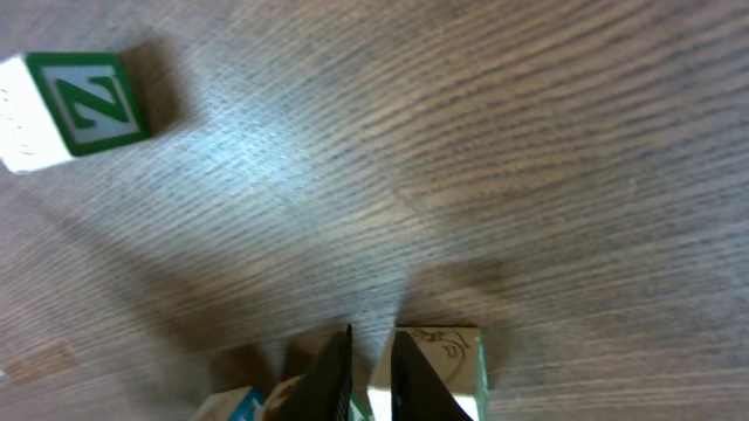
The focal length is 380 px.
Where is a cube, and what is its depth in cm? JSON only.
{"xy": [71, 117], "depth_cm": 11.1}
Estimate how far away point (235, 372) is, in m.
0.167
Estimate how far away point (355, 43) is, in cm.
10.4
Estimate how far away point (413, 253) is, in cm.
12.0
